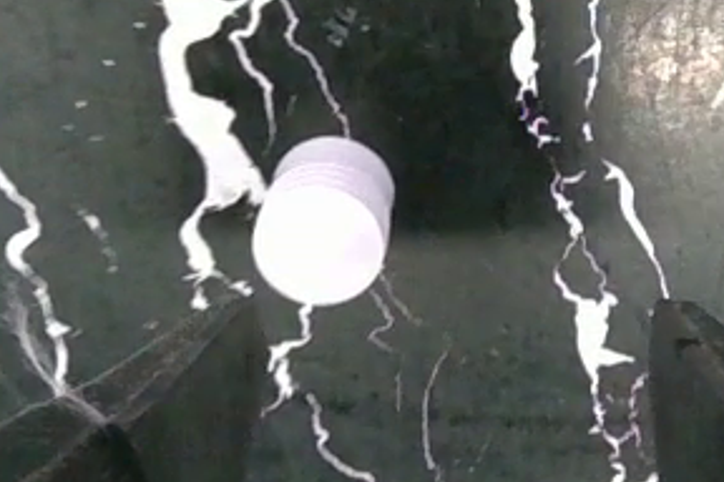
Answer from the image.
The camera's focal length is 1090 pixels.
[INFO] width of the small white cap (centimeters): 2.0
